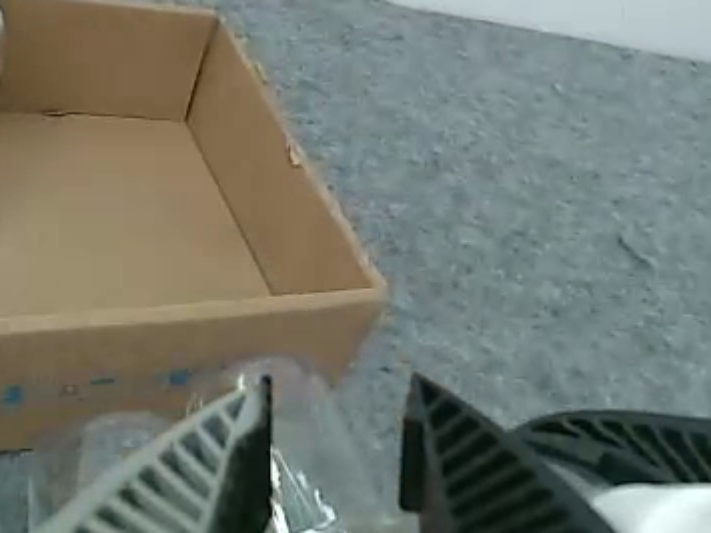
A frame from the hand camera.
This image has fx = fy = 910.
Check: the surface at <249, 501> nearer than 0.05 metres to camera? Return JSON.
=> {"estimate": false}
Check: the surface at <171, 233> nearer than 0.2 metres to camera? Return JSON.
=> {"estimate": false}
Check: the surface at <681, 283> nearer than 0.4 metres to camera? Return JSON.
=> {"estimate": false}
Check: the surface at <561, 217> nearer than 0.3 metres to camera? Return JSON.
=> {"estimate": false}
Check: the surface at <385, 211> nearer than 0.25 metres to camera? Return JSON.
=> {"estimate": false}
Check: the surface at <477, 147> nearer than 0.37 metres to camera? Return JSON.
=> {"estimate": false}
